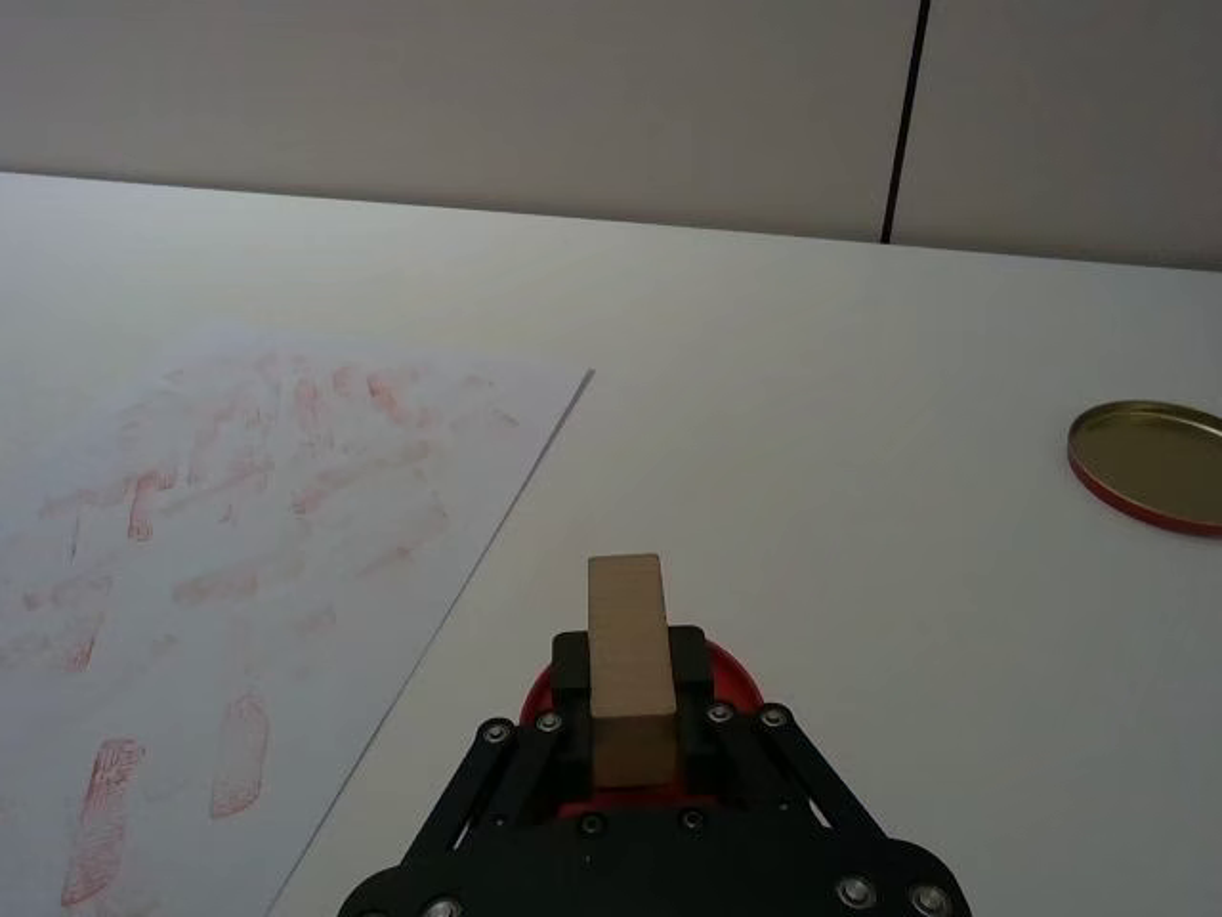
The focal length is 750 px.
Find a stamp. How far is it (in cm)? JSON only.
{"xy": [629, 660], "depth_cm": 16.6}
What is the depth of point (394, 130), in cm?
46.5
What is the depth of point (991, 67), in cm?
34.5
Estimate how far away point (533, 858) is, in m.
0.106
